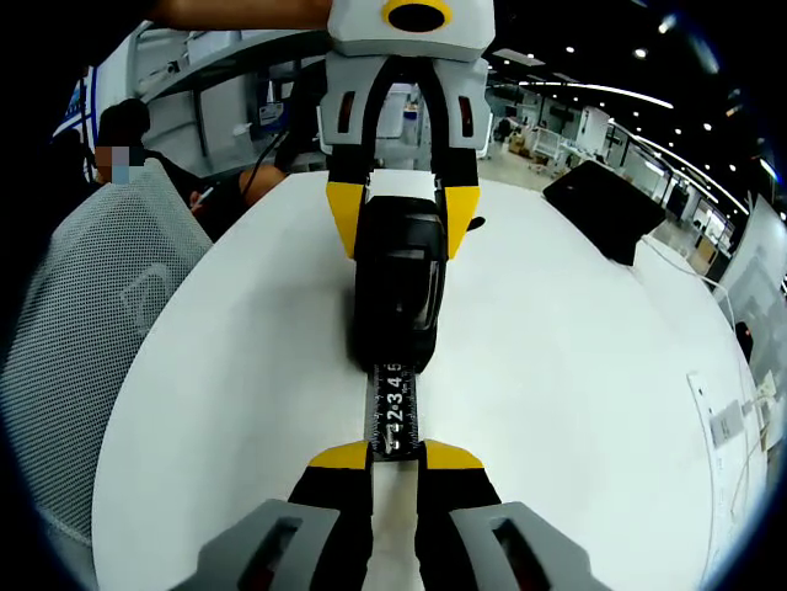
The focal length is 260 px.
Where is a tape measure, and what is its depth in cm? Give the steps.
Pixel: (395, 411)
Opposite edges: (371, 411), (416, 411)
Size in the image = 416 - 371 = 45 px
Physical size ≈ 2.3 cm
Distance = focal length * physical size / size in the image = 260 * 2.3 / 45 = 13.3 cm
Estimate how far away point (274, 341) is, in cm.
16.7
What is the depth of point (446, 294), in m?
0.208
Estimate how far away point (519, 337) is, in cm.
18.0
